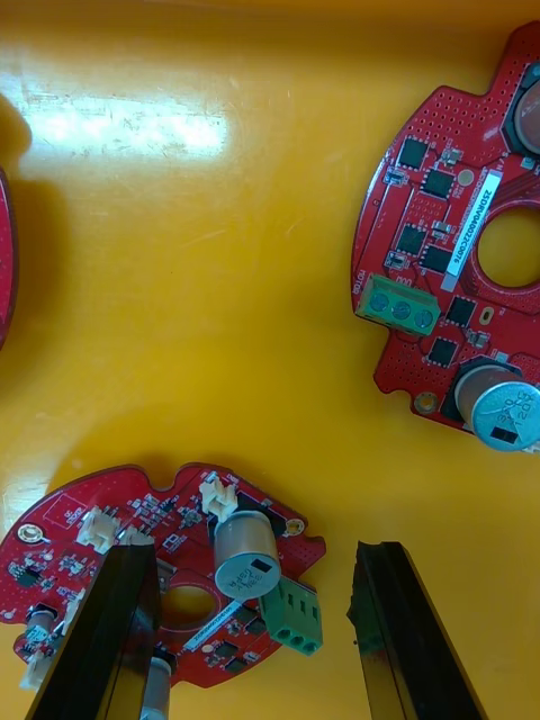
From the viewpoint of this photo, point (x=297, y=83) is 0.098 meters away.
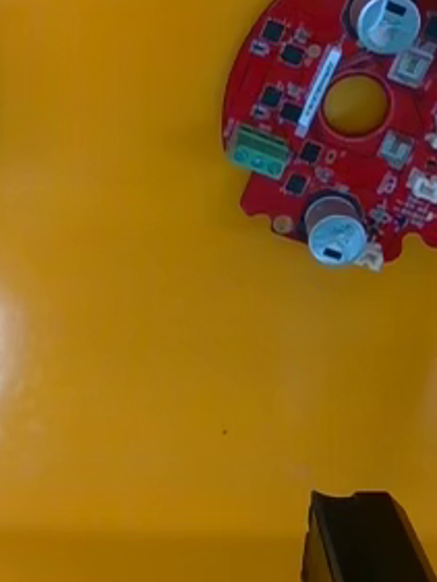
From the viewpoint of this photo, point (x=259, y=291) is 0.273 meters away.
